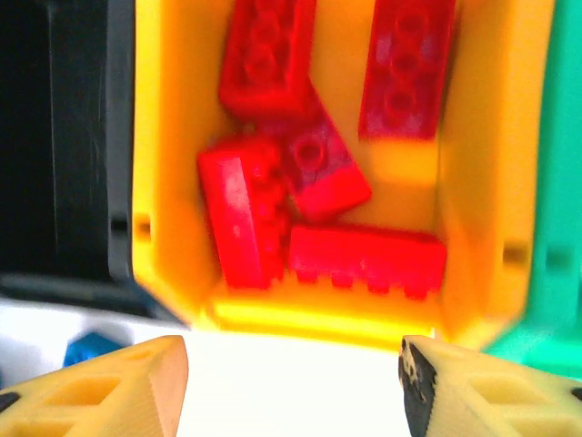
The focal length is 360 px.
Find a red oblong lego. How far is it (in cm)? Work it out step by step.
Pixel: (411, 29)
Endpoints: (368, 63), (444, 73)
Size in pixels = sqrt((444 - 368)**2 + (73 - 63)**2) = 77 px
Physical size ~ 3.1 cm
Distance from the camera = focal length * physical size / size in pixels = 360 * 3.1 / 77 = 14.5 cm
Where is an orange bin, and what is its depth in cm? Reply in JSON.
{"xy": [461, 187], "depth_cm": 13.0}
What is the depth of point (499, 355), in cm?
12.4
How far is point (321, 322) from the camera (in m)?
0.147
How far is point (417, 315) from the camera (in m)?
0.143
